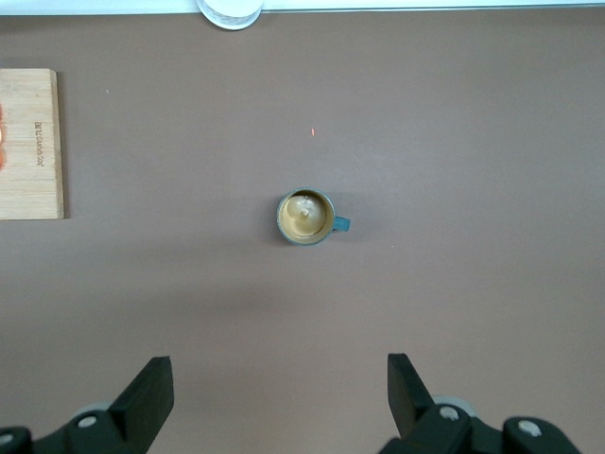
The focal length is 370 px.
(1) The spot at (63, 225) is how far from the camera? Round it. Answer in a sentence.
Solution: It's roughly 0.60 metres from the lens.
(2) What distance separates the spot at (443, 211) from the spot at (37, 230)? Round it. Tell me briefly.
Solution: 0.67 metres
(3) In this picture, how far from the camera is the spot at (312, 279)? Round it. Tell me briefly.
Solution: 0.61 metres, roughly.
